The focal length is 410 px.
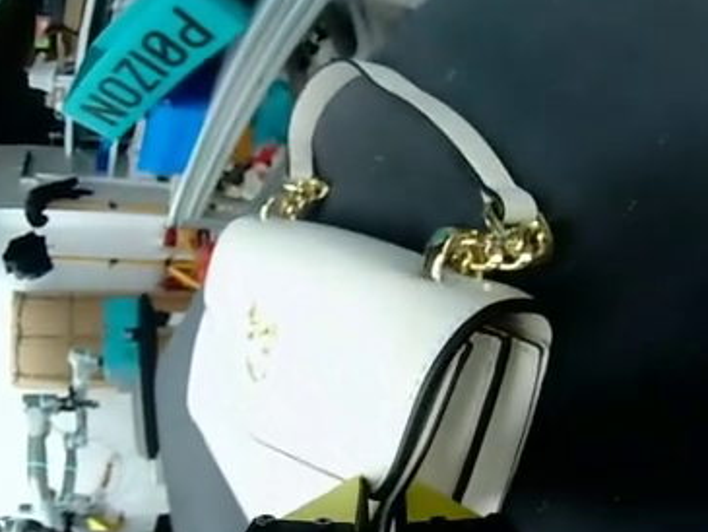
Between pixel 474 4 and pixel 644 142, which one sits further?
pixel 474 4

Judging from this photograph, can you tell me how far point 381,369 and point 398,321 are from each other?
0.015 meters

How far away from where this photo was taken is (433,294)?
11.6cm

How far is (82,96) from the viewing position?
56.1 centimetres

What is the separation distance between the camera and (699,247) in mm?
77

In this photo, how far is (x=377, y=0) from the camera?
872 millimetres

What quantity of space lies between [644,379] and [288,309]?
121mm

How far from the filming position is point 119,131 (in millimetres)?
665

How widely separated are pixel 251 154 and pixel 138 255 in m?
1.734

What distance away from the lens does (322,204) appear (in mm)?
245

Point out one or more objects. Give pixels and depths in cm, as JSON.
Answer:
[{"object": "strap", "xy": [443, 121], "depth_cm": 15.5}]

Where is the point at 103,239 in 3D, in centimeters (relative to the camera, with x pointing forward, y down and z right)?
(316.1, -30.1, -221.0)

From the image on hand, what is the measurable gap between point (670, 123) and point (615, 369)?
0.073 meters

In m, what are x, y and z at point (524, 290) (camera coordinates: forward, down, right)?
(0.120, 0.007, 0.053)

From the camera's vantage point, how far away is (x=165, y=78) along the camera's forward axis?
1.966ft

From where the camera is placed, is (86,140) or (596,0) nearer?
(596,0)

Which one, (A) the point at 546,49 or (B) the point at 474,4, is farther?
(B) the point at 474,4

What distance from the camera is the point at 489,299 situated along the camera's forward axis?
0.107 metres
